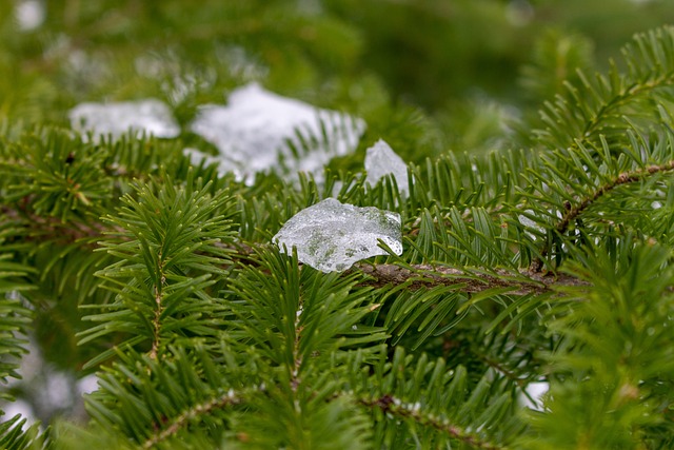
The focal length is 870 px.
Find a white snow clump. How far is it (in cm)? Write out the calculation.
Location: (272, 134)
Opposite edges: (192, 130), (358, 136)
Apparent span = sqrt((358 - 192)**2 + (136 - 130)**2) = 166 px
True span ~ 7.5 cm
Depth = focal length * true span / apparent span = 870 * 7.5 / 166 = 39.3 cm
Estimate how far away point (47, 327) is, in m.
0.35
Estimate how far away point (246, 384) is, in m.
0.24
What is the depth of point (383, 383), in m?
0.24
